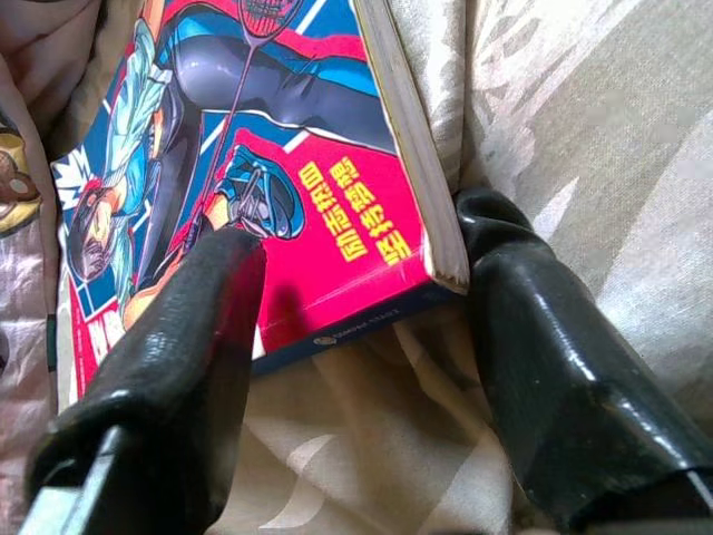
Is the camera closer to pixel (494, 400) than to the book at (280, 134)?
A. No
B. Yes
B
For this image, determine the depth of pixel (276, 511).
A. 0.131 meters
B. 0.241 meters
A
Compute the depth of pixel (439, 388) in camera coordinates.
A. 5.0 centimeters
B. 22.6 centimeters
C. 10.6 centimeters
C
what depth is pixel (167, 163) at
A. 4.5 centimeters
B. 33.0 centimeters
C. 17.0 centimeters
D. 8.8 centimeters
C
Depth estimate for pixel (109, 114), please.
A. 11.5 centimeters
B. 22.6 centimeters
B
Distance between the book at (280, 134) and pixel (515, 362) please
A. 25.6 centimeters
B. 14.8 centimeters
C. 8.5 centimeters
C
